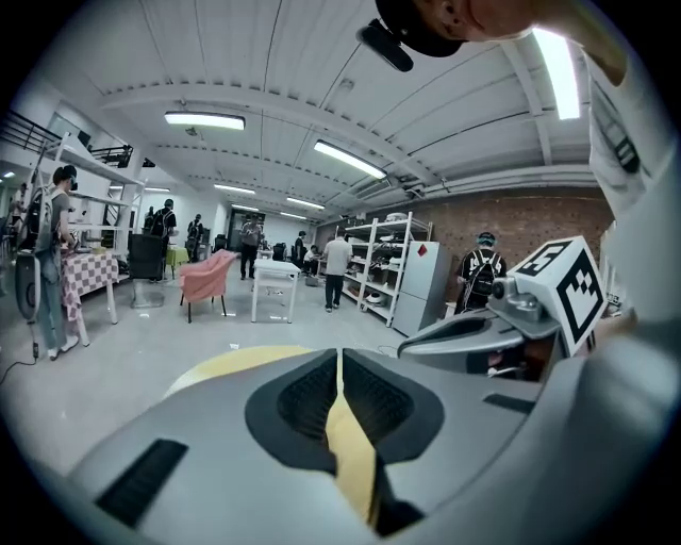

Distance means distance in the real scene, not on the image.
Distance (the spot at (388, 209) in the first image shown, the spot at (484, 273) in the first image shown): 3.0 m.
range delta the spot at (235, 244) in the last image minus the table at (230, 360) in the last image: 5.2 m.
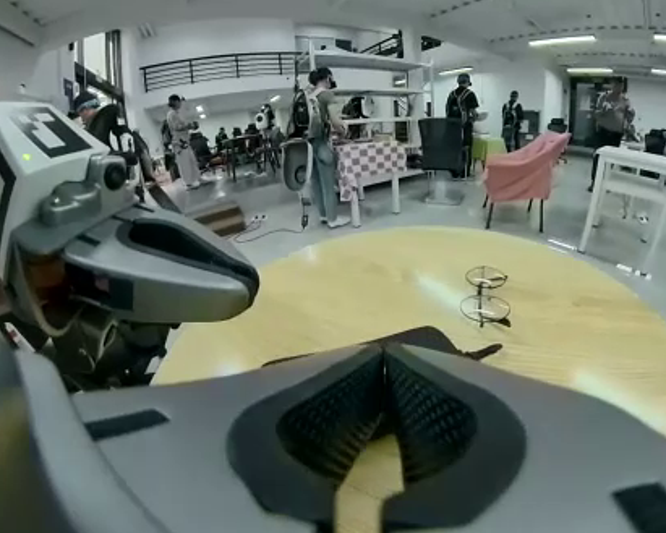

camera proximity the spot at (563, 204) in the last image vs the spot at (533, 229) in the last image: The spot at (533, 229) in the last image.
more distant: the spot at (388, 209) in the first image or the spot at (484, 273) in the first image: The spot at (388, 209) in the first image.
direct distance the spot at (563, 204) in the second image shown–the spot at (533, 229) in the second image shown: 1.0 m.
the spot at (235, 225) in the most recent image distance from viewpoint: 2.8 m.
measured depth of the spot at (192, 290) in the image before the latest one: 1.5 m.
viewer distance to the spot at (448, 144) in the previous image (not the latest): 1.6 m.
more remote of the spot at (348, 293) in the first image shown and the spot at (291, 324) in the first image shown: The spot at (348, 293) in the first image shown.
